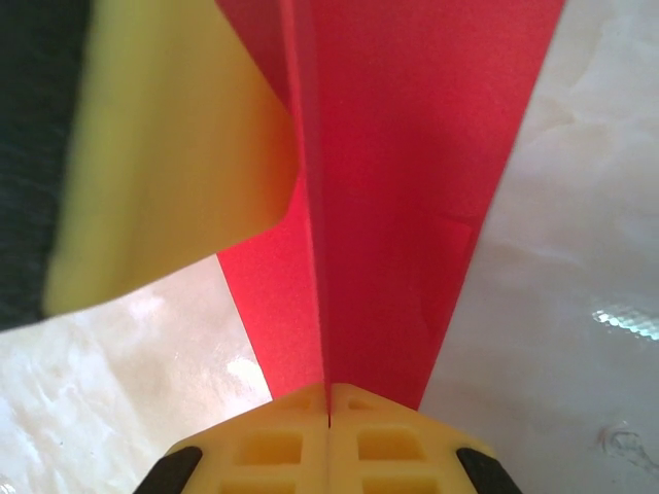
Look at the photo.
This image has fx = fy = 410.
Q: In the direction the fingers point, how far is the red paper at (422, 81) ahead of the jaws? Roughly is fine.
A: 3 cm
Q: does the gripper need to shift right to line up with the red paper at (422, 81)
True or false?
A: true
